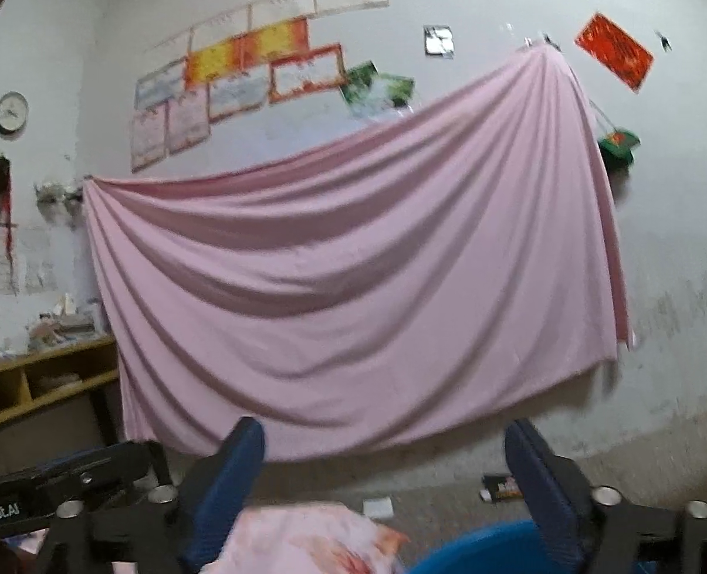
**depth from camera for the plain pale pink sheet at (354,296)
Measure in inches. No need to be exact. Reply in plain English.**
The scene depth at the plain pale pink sheet at (354,296) is 42 inches.

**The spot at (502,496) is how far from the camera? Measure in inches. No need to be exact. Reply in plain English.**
The camera is separated from the spot at (502,496) by 37 inches.

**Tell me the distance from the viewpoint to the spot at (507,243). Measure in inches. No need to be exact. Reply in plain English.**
Relative to the camera, the spot at (507,243) sits at a depth of 39 inches.

